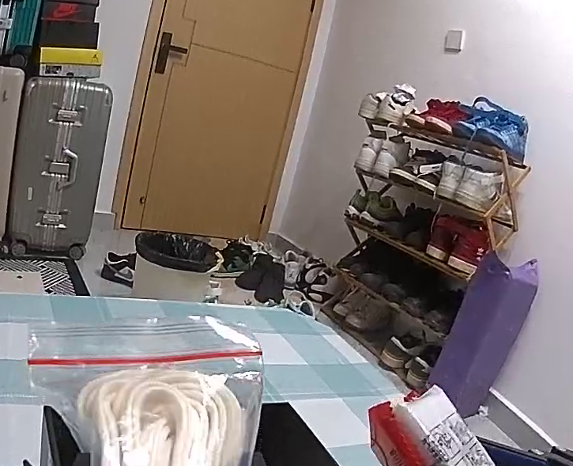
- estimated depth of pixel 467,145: 60.7 inches
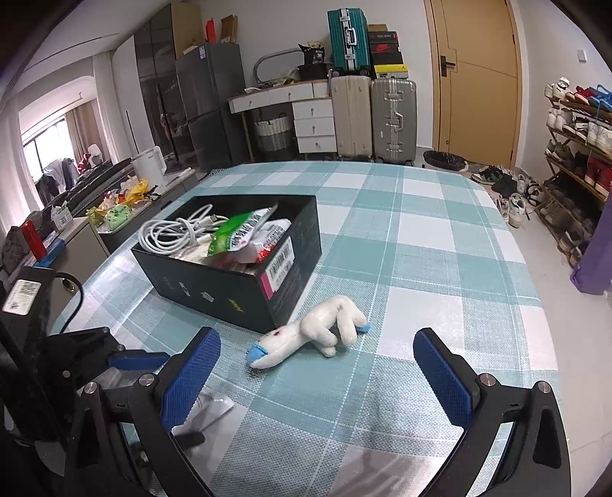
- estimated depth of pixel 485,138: 61.4 inches
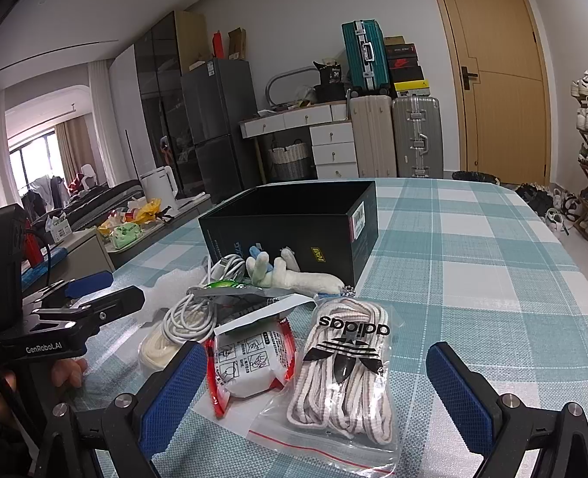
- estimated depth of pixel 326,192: 12.9 inches
